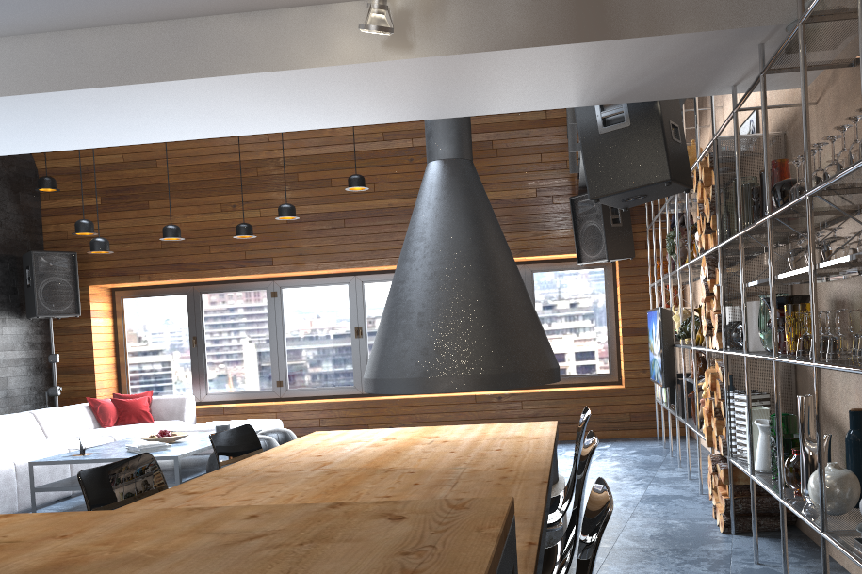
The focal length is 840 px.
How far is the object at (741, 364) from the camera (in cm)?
473.4
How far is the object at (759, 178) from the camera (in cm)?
461.7
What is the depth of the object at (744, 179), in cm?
451.6
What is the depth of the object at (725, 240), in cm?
461.2
